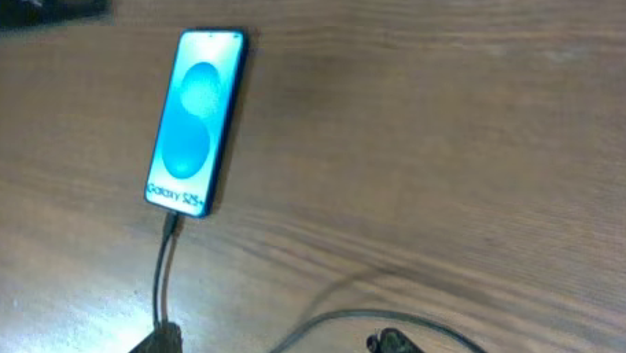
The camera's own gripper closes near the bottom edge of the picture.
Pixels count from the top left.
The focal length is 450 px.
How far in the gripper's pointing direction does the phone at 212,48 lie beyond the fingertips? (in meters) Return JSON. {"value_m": 0.322}
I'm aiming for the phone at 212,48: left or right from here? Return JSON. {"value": "left"}
